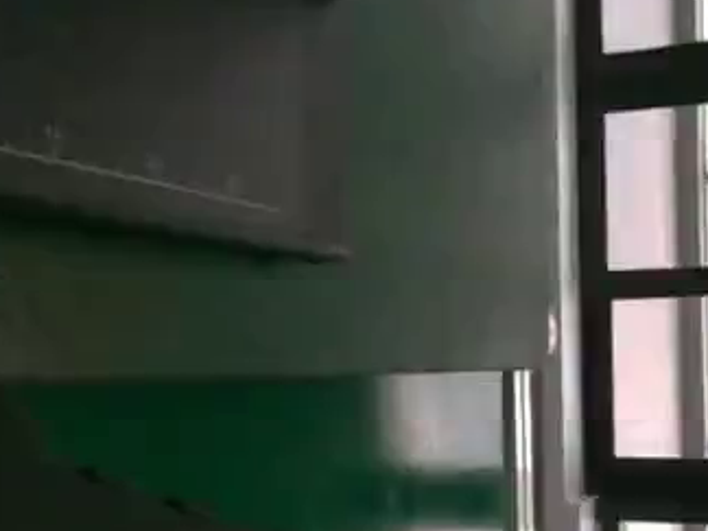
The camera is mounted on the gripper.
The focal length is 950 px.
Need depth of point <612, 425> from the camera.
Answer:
The depth of point <612, 425> is 105.7 in.
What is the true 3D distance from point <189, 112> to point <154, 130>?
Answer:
Between point <189, 112> and point <154, 130>, the distance is 1.0 in.
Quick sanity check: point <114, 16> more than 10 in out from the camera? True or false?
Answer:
True.
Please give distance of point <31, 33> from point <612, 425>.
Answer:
The vector from point <31, 33> to point <612, 425> has a length of 98.7 in.
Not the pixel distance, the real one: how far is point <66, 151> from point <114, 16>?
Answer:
The real-world distance between point <66, 151> and point <114, 16> is approximately 2.6 in.
